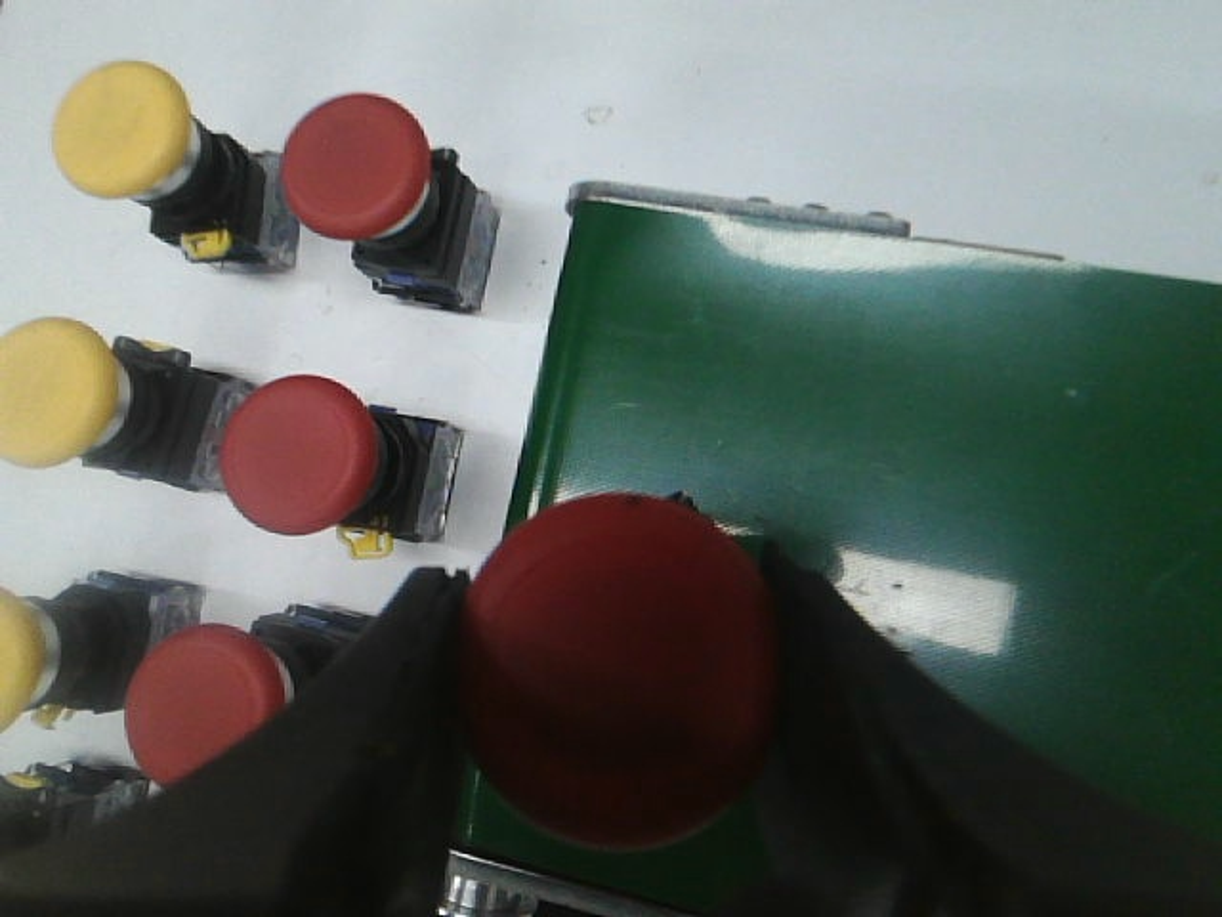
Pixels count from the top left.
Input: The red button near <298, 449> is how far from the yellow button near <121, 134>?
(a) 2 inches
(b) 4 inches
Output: b
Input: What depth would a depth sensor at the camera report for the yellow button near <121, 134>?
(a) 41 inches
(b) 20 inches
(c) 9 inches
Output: c
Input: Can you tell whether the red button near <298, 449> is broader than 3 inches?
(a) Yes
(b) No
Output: b
